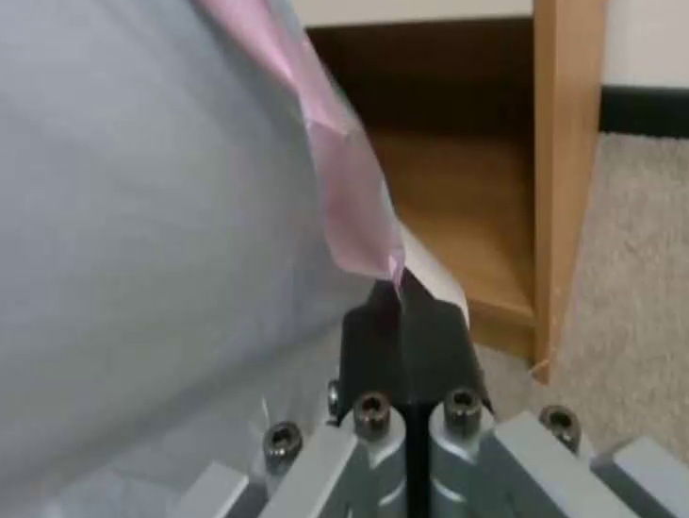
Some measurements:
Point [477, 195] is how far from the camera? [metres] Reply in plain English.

That's 0.532m.

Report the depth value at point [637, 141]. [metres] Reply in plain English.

0.617m.

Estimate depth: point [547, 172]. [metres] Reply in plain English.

Close to 0.365m.

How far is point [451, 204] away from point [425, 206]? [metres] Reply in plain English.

Estimated: 0.030m.

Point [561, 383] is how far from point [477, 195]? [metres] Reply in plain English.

Around 0.181m.

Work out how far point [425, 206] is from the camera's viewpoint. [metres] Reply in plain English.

Depth: 0.544m.

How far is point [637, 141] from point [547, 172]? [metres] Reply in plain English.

Best guess: 0.358m.

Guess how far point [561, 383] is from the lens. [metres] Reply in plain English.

It's roughly 0.444m from the lens.

